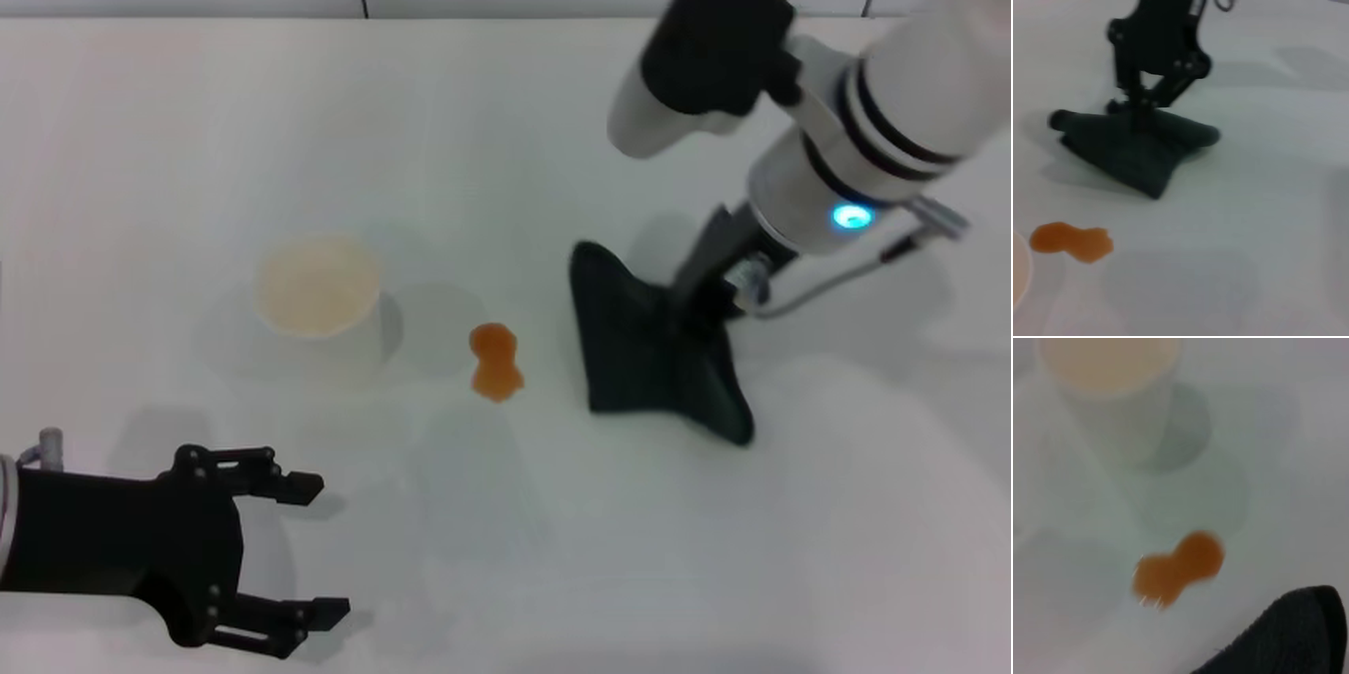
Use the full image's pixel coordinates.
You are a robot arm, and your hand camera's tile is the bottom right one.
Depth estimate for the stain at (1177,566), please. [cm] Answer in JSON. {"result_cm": 25.8}
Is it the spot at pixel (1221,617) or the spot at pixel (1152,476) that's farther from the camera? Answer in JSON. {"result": "spot at pixel (1152,476)"}
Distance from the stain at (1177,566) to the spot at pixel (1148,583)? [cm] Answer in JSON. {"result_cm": 2.0}
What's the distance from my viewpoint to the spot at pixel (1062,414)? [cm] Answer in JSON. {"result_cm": 30.1}
